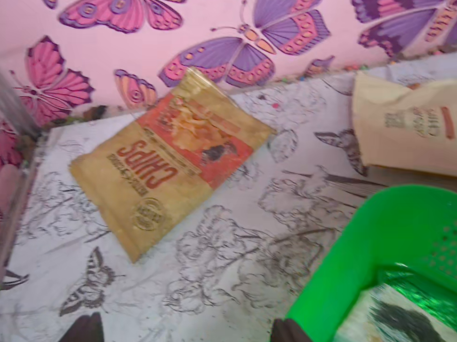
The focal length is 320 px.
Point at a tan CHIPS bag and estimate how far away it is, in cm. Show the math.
Pixel: (156, 169)
Edges: (101, 214), (230, 100)
Apparent size = √((230 − 101)² + (214 − 100)²) = 172 px
Physical size ≈ 28.1 cm
Distance = focal length × physical size ÷ apparent size = 320 × 28.1 ÷ 172 = 52.3 cm
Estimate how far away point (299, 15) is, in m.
0.508
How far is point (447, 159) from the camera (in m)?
0.409
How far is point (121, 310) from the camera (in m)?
0.393
